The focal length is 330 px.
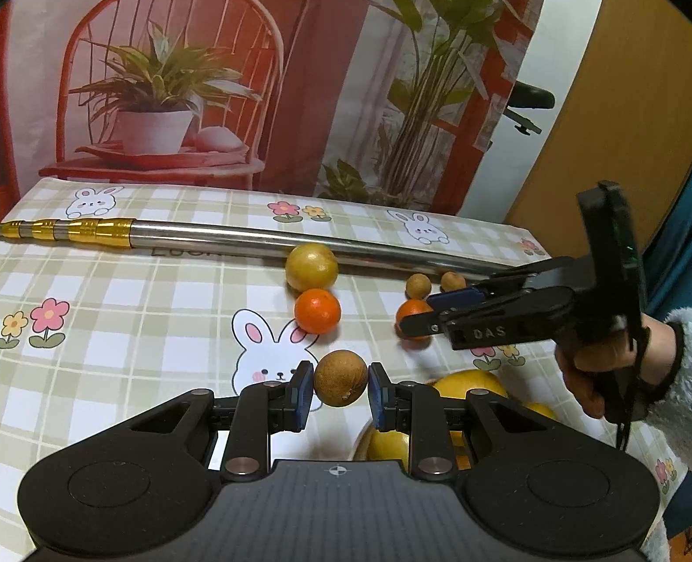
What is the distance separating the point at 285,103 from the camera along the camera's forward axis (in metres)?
0.538

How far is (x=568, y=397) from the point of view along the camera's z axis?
11.43 inches

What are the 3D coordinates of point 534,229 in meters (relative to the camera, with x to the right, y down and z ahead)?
(0.431, -0.121, 0.654)

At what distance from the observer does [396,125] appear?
63.0cm

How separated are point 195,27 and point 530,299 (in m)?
0.602

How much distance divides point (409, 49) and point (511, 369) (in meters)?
0.586

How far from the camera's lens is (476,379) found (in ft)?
0.680

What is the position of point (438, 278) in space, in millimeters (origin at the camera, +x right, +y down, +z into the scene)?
(109, -3, 379)

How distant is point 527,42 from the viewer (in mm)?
529

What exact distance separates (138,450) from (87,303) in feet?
0.803

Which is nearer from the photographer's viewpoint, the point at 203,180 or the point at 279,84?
the point at 279,84

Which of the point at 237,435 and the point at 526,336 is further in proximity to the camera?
the point at 526,336

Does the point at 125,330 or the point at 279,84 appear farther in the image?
the point at 279,84

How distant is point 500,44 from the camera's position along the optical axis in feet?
1.737

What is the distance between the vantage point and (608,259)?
143mm

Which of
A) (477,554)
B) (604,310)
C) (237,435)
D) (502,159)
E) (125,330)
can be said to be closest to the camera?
(477,554)

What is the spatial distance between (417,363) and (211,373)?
0.170m

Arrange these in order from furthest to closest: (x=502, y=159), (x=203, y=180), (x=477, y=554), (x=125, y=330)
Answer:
(x=502, y=159) > (x=203, y=180) > (x=125, y=330) > (x=477, y=554)

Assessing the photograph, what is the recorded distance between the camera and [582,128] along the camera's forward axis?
1.616ft

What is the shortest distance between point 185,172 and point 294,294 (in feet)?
1.410

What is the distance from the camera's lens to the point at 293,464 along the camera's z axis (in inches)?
2.43

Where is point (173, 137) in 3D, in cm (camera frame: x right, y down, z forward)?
(-31.8, -27.0, 50.3)

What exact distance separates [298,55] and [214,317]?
484 mm
